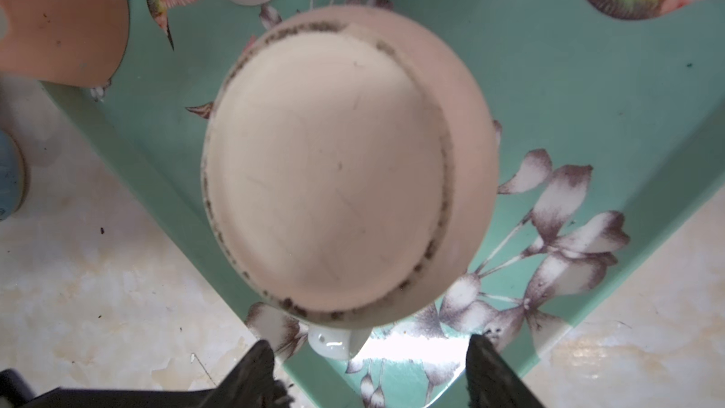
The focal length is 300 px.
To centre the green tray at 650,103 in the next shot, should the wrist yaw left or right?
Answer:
right
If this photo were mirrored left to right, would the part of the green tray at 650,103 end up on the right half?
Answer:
no
